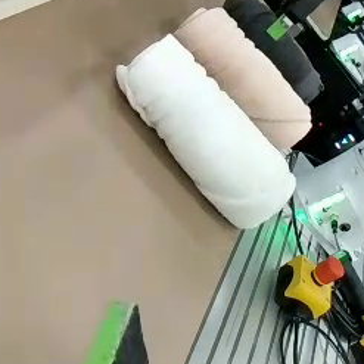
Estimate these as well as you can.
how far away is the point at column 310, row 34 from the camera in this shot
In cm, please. approx. 190.3 cm
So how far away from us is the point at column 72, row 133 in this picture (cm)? approx. 45.2 cm
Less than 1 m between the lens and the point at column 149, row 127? yes
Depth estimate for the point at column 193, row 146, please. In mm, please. approx. 510 mm
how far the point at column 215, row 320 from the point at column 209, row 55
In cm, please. approx. 34.2 cm
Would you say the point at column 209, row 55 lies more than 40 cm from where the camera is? yes
